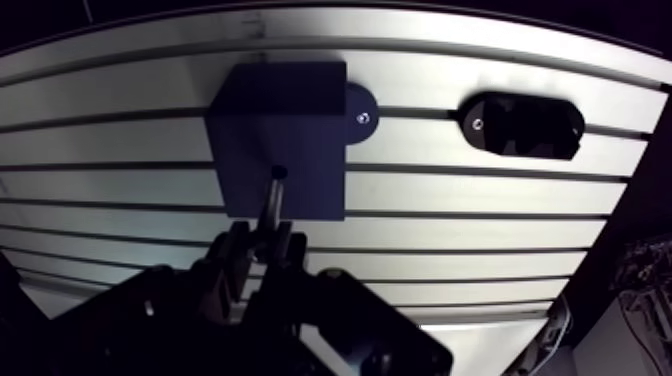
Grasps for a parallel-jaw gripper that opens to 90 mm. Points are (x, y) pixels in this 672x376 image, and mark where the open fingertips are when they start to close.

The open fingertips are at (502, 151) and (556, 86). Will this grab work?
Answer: Yes

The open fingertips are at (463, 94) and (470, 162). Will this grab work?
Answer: No

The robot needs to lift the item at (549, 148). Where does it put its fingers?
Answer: [[534, 162], [540, 75]]

